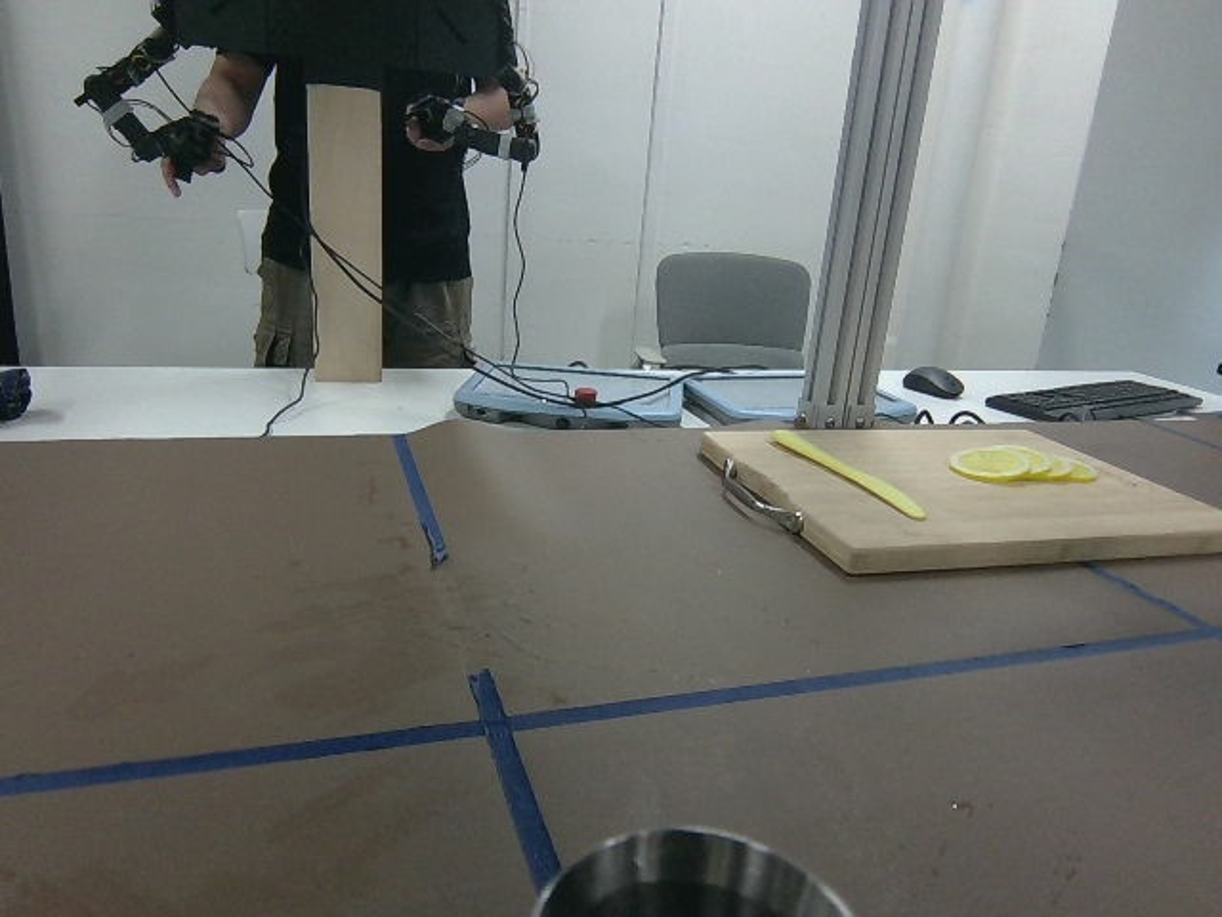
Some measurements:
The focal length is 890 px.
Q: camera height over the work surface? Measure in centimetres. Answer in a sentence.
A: The camera is at 21.9 cm.
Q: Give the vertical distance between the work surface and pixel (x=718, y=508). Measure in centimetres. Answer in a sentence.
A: It's 0.0 cm up.
